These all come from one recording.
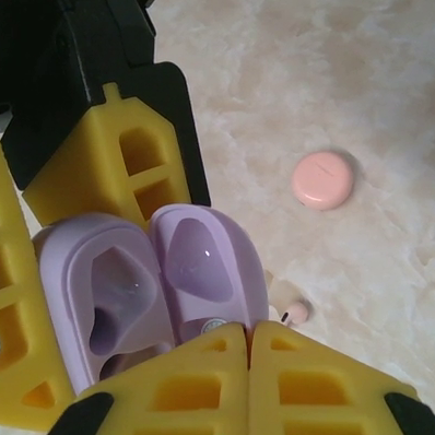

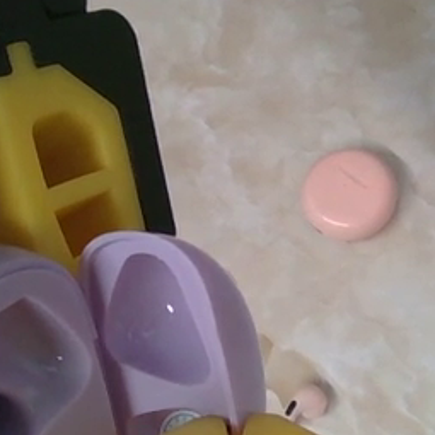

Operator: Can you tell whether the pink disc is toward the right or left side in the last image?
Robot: Right.
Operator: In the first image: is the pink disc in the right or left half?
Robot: Right.
